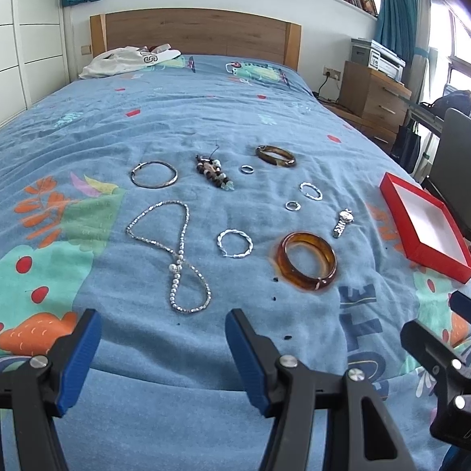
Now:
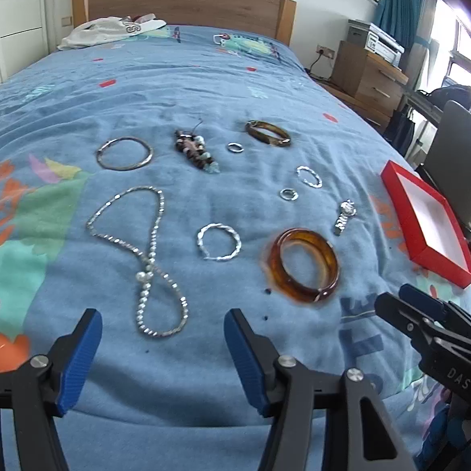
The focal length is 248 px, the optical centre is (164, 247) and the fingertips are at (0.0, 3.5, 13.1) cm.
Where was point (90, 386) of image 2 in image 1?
[130, 350]
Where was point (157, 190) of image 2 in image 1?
[183, 204]
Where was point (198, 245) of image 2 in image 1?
[218, 245]
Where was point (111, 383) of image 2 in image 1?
[149, 347]
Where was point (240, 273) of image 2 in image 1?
[252, 266]
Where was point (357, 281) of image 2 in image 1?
[354, 274]
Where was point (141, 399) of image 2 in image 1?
[174, 360]
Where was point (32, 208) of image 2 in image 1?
[76, 216]
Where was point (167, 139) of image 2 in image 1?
[190, 162]
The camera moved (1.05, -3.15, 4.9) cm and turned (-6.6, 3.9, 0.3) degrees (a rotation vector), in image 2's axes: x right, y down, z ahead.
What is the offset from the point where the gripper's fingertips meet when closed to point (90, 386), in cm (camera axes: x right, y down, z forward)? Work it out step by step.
In image 1: (130, 350)
Lens distortion: too large to triangulate
Depth ≈ 14.2 cm
Right of the camera ≈ -4.9 cm
Down from the camera ≈ 9.3 cm
From the fingertips = (right, down, depth) - fingertips = (-4.9, 9.3, 14.2) - (0.0, 3.5, 13.1) = (-4.9, 5.8, 1.1) cm
Between the fingers? no
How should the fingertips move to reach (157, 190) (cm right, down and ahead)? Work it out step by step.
In image 1: (183, 204)
Lens distortion: small
With the camera's turn undone = (183, 204) rotated by (6.6, -3.9, -0.3) degrees = (166, 174)
Disparity in y = 174 - 190 = -16 px
Pixels from centre = 174 - 247 = -73 px
Depth = (focal length · move down - pixels from centre · move ahead) / disparity = (248 · (-3.15) - (-73) · 4.9) / (-16) = (-781.2 - (-357.7)) / (-16) = -423.5 / (-16) = 26.5 cm
Right of the camera = (x - centre x) · depth / focal length = (157 - 164) · 26.5 / 248 = -0.7 cm
Down from the camera = (y - centre y) · depth / focal length = (190 - 247) · 26.5 / 248 = -6.1 cm
From the fingertips = (right, down, depth) - fingertips = (-0.7, -6.1, 26.5) - (0.0, 3.5, 13.1) = (-0.7, -9.6, 13.4) cm
Between the fingers? no
